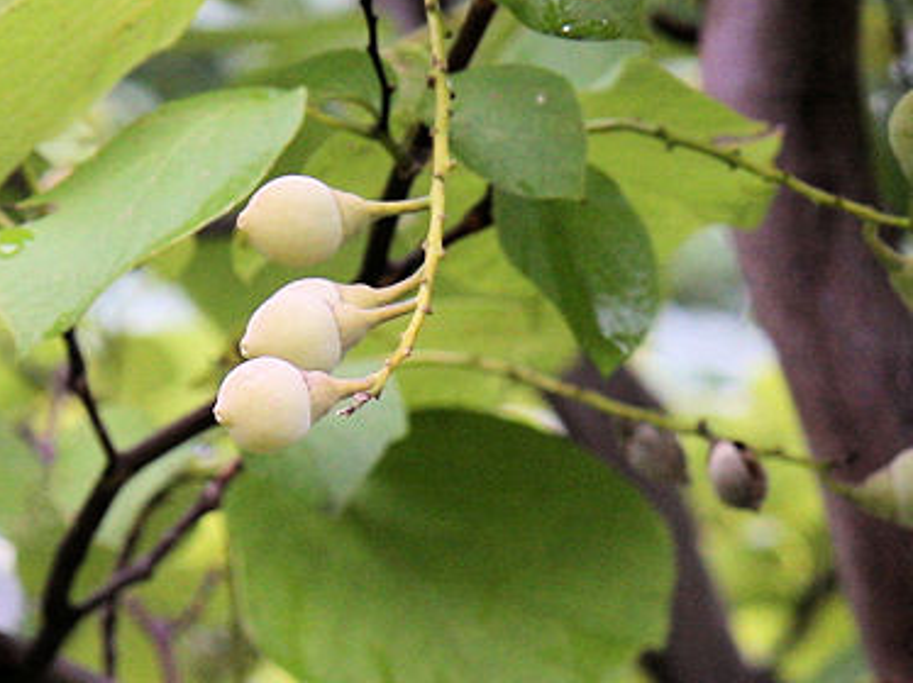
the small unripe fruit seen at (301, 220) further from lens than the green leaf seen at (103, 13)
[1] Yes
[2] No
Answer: 2
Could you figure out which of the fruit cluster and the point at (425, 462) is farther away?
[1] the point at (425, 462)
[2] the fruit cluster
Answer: 1
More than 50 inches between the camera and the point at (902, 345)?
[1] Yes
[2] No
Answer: 2
